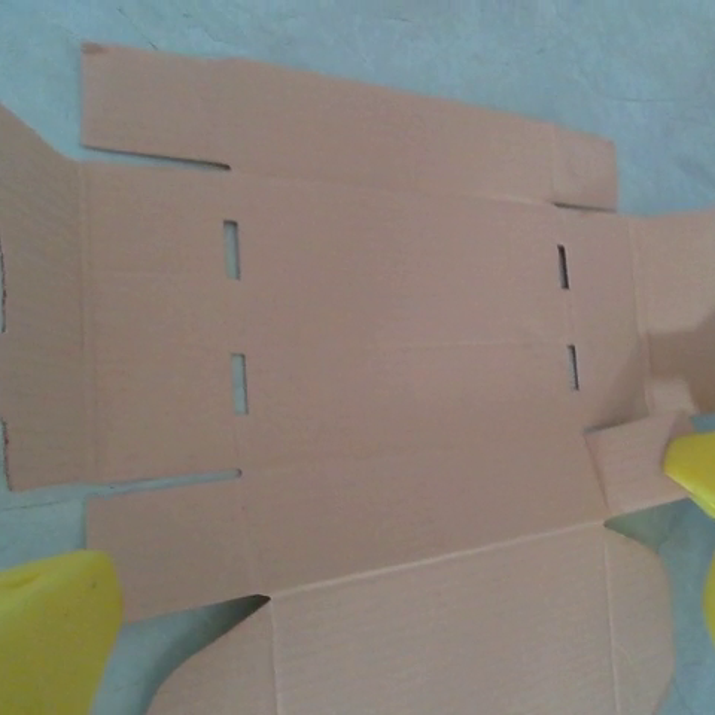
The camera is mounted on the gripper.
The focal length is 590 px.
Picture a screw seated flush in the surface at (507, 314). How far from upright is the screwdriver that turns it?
About 0°
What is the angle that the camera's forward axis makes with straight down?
About 24°
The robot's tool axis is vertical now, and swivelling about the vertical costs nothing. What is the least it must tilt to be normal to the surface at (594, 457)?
About 24°
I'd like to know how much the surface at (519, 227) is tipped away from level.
About 0°
